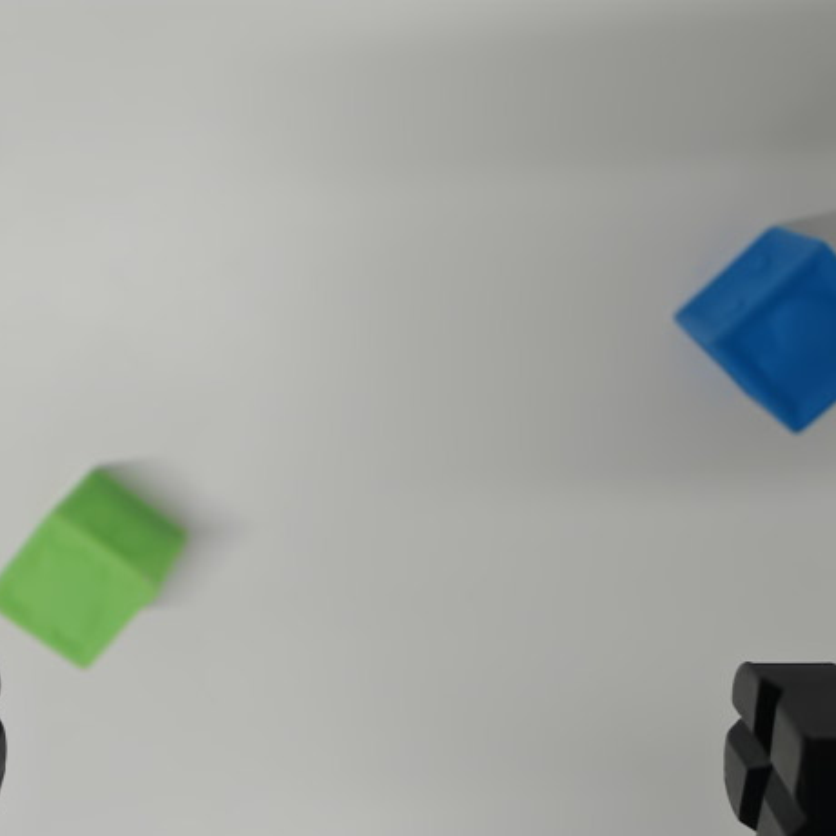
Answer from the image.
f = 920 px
Getting the blue cube at column 789, row 318 to the green cube at column 93, row 564 means moving it which way on screen, right or left?
=> left
In the image, does the blue cube at column 789, row 318 appear up or down from the green cube at column 93, row 564?
=> up
Does the green cube at column 93, row 564 measure narrower than 20 cm?
=> yes
